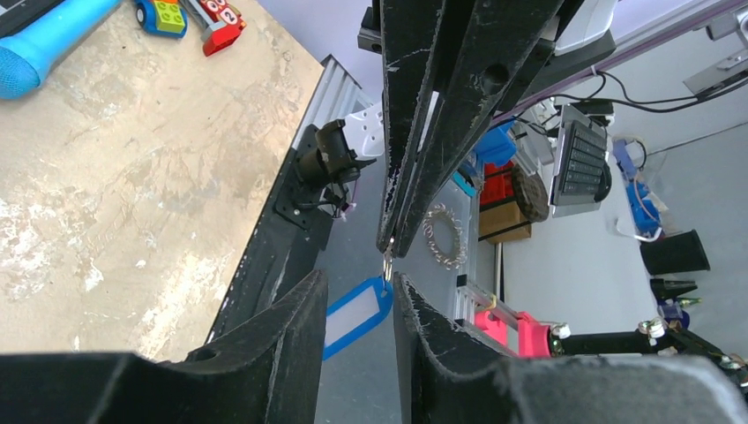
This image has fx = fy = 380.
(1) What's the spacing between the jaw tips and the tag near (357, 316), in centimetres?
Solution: 1.8
